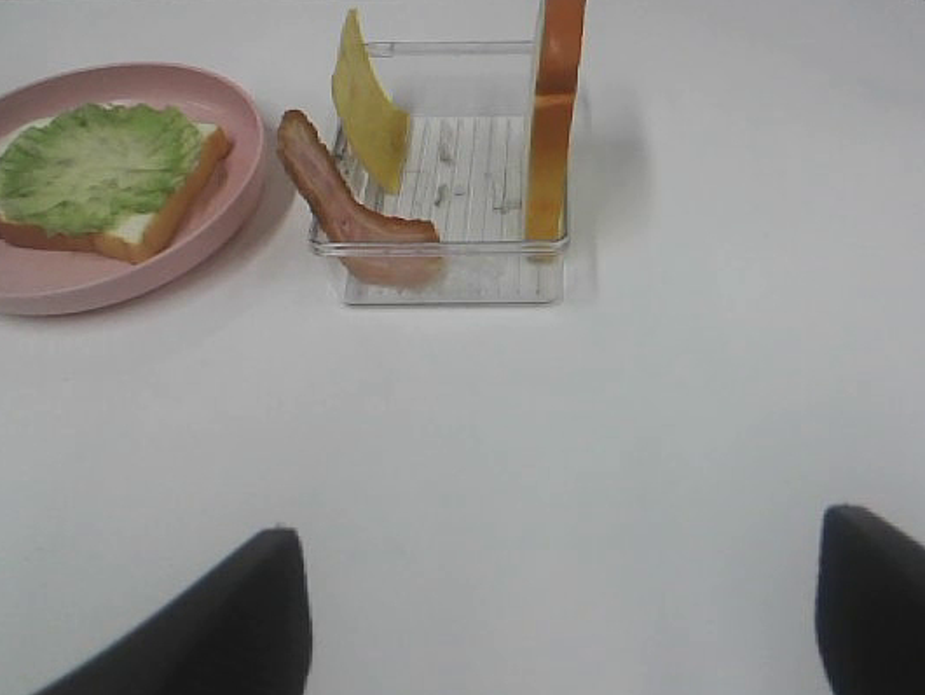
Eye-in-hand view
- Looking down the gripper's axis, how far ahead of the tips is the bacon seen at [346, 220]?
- roughly 0.346 metres
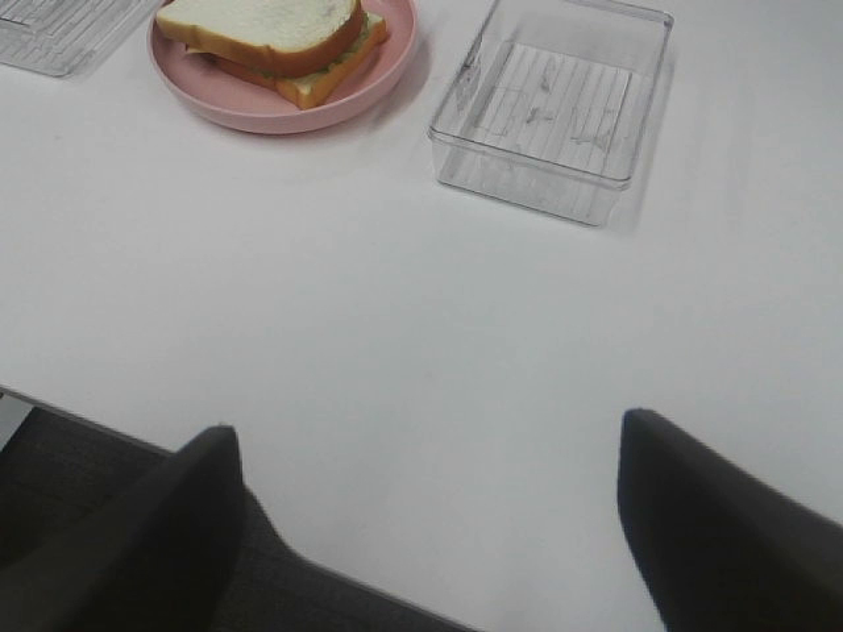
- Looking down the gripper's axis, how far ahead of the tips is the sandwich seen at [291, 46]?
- roughly 0.391 metres
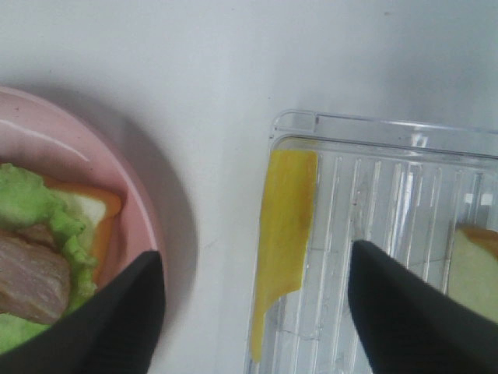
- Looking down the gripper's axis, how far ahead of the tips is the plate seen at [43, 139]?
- roughly 0.120 metres
